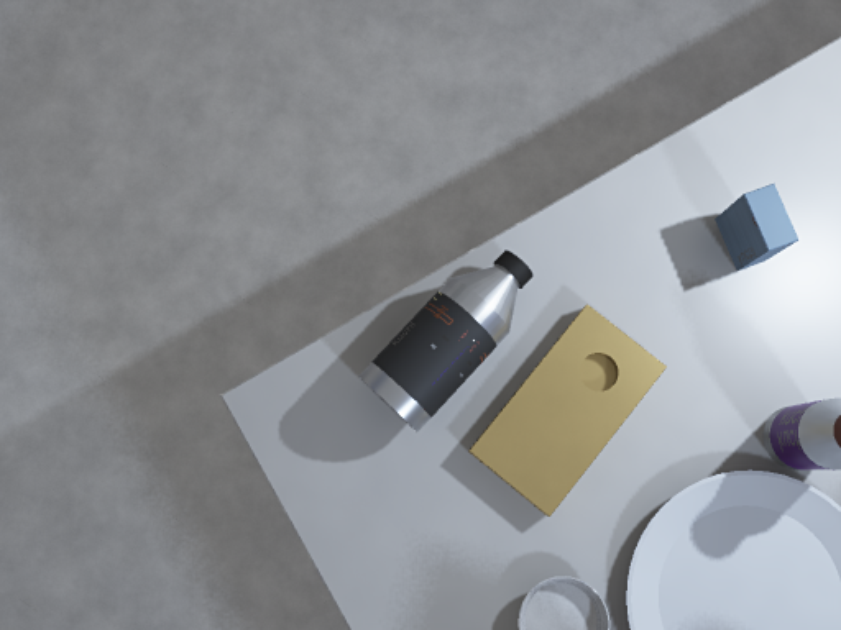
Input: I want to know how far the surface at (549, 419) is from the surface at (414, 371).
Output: 116 mm
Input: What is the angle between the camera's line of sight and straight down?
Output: 10°
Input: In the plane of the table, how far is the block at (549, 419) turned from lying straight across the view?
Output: 51°
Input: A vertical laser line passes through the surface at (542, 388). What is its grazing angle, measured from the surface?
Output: 90°
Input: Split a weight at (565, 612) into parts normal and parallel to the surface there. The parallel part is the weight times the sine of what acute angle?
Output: 0°
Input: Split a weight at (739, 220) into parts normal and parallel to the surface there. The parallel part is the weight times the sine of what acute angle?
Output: 90°
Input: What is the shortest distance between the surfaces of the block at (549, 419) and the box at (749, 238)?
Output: 104 mm
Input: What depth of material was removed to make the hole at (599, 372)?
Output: 10 mm
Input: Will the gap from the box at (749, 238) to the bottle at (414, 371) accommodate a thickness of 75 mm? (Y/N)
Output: Y
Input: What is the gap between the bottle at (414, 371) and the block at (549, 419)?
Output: 34 mm
